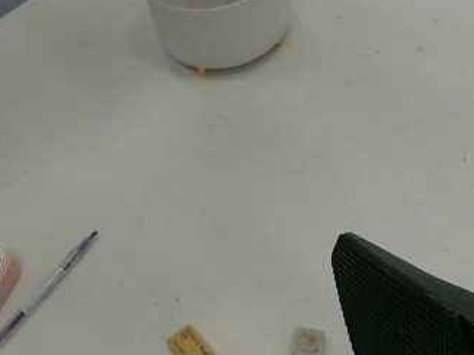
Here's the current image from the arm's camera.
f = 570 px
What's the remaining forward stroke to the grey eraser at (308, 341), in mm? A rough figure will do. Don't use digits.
Eighty-four millimetres.
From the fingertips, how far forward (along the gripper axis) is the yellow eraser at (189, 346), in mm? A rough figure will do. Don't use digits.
Eighty-six millimetres.
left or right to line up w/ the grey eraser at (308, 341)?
Right.
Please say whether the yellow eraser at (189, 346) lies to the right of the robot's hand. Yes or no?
Yes.
